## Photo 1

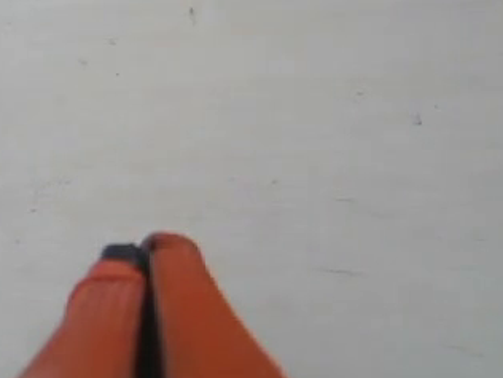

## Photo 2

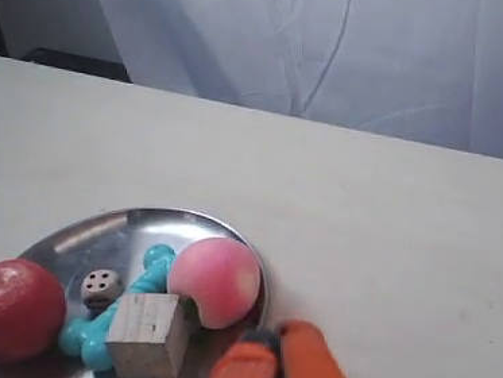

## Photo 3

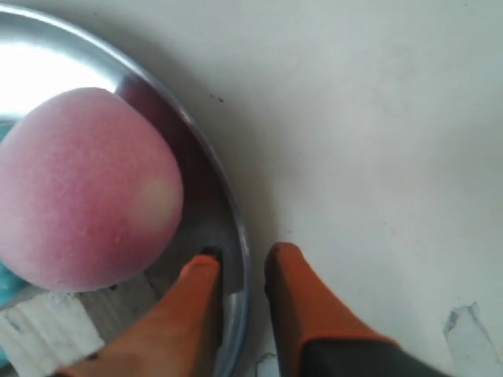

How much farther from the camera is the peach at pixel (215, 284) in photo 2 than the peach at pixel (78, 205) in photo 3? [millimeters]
404 mm

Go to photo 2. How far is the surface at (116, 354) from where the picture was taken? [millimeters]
524 mm

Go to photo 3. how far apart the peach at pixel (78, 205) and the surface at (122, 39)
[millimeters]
94 mm

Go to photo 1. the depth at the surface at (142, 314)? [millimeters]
96 mm

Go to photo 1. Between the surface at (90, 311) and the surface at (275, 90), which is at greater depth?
the surface at (275, 90)

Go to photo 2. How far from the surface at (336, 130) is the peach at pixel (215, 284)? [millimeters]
319 mm

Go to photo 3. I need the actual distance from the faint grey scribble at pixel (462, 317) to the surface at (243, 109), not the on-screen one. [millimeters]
147 mm

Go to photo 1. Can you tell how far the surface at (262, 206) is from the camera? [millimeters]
379 mm

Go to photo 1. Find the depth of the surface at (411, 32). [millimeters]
469 mm

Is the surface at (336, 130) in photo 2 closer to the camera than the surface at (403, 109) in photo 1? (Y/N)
N

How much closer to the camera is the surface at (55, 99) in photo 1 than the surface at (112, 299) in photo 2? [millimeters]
126 mm

